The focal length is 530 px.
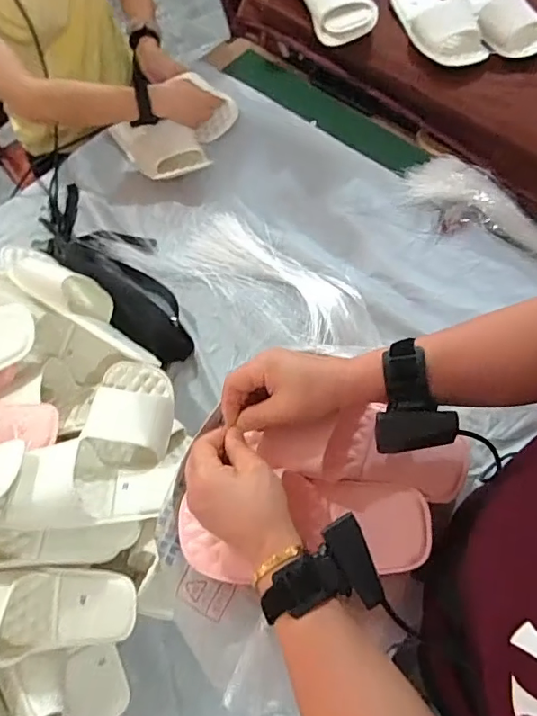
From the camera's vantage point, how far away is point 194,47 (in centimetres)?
222.5

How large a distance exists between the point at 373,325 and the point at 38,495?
0.500 meters

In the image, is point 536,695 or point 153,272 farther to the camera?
point 153,272

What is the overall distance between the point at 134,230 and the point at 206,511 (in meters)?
0.655

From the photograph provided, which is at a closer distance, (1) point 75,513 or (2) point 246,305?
(1) point 75,513

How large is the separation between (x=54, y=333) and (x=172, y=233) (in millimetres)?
268

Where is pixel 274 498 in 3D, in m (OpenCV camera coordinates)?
(0.008, 0.114, 0.426)

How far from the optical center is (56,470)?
631mm

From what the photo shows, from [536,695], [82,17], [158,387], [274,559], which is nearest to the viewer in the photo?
[536,695]

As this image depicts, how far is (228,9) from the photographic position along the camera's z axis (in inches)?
60.02

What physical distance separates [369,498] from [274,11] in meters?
0.938

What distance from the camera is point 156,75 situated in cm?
107.2

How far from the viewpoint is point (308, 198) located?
94.1cm

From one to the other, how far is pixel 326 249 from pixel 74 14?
0.641m

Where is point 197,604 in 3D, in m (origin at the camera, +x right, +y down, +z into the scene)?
(-0.061, 0.227, 0.493)

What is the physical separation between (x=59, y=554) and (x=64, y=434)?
0.494 feet

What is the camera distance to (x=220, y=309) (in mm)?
874

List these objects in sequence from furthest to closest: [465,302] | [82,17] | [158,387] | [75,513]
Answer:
[82,17] > [465,302] > [158,387] > [75,513]

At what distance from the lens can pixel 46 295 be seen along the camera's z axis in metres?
0.751

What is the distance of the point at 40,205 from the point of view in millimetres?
1019

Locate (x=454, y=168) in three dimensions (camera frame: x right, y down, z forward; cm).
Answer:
(32.3, -32.0, 88.2)

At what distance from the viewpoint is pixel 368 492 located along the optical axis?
48.8 centimetres

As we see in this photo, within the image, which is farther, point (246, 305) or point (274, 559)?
point (246, 305)
